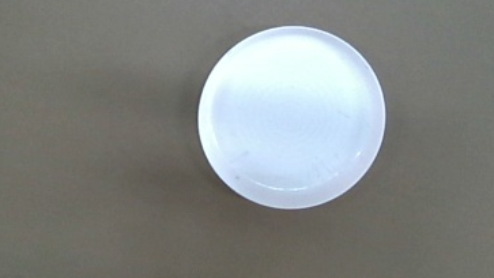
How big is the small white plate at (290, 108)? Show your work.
True span ~ 18.5 cm
Opposite edges: (199, 117), (384, 117)
Span in the image = 384 - 199 = 185 px
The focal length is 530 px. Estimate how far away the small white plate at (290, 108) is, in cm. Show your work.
Distance = focal length * true span / span in the image = 530 * 18.5 / 185 = 53.0 cm
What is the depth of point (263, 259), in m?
0.571
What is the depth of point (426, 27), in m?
0.520
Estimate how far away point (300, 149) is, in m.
0.545
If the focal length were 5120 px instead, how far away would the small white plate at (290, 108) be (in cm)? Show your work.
Distance = focal length * true span / span in the image = 5120 * 18.5 / 185 = 512.0 cm
